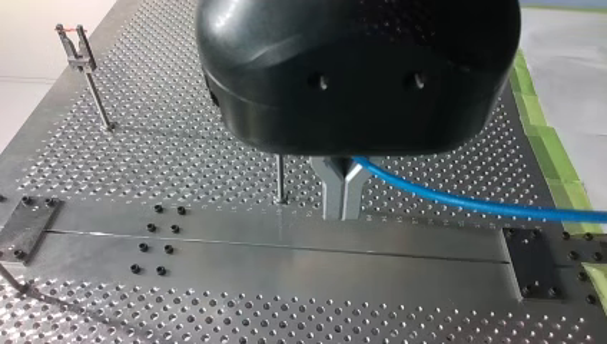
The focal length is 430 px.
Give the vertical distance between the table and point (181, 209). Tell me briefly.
Relative to the table, the height of point (181, 209) is 0.000 meters.
